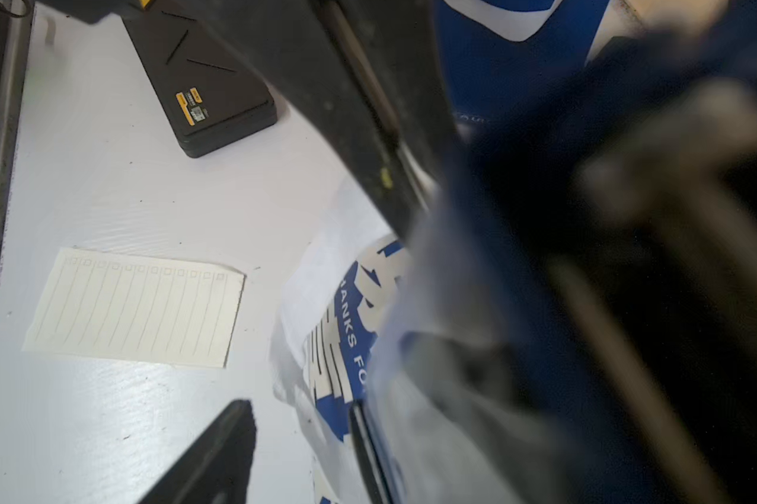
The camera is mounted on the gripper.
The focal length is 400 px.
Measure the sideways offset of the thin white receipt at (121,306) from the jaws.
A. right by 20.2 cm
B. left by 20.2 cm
B

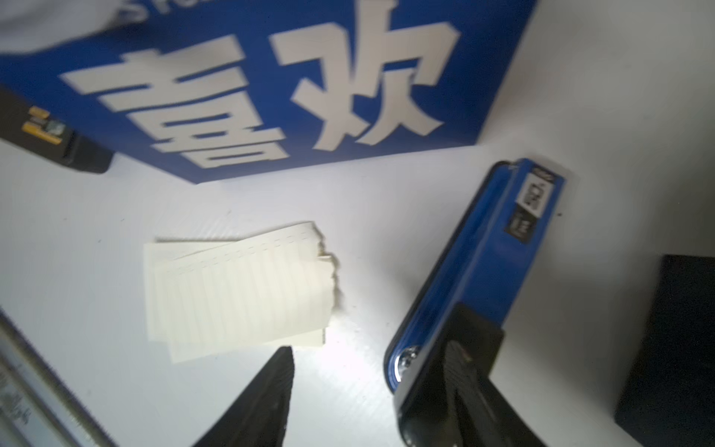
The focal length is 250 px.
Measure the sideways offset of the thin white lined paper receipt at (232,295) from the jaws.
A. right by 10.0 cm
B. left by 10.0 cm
B

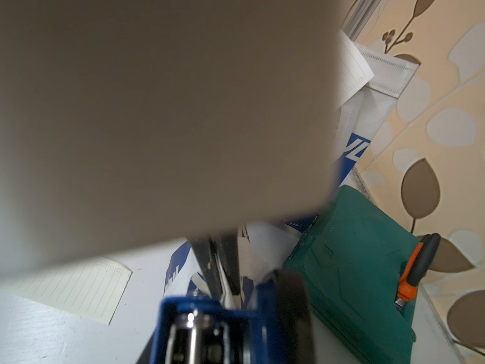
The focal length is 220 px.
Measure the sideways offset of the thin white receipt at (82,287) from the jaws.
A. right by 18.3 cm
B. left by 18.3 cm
B

